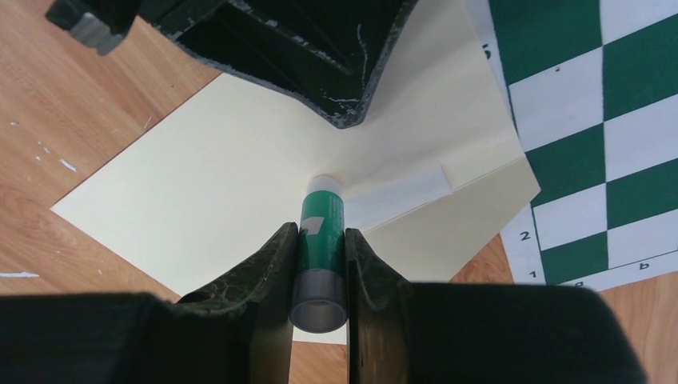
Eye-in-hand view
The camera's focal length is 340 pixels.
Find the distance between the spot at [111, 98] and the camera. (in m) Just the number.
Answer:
0.148
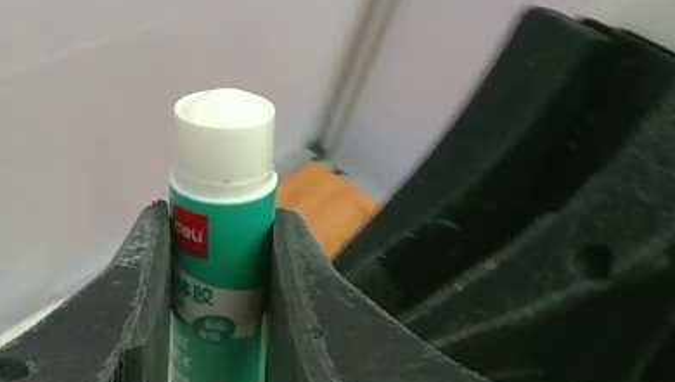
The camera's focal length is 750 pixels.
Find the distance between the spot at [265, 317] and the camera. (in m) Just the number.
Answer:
0.142
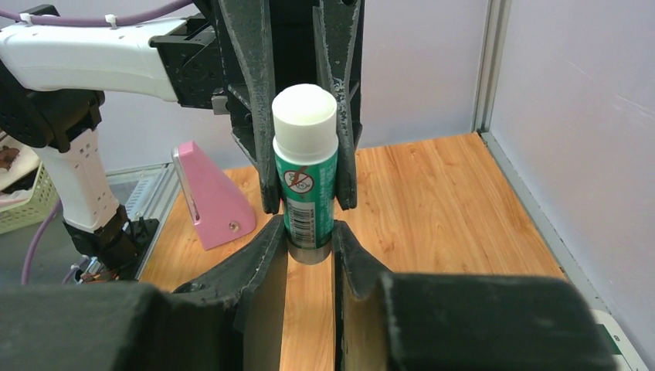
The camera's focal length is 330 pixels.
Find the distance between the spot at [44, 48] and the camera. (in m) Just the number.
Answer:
0.298
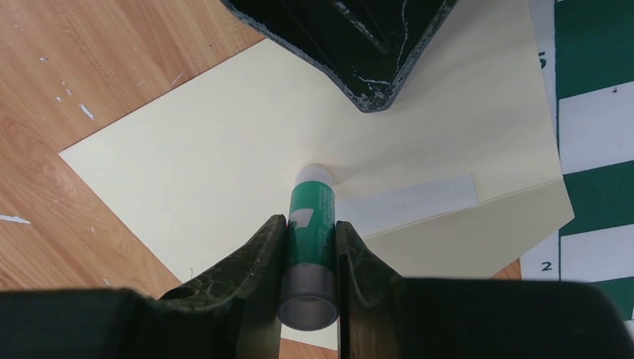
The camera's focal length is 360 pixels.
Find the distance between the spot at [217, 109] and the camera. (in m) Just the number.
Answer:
0.164
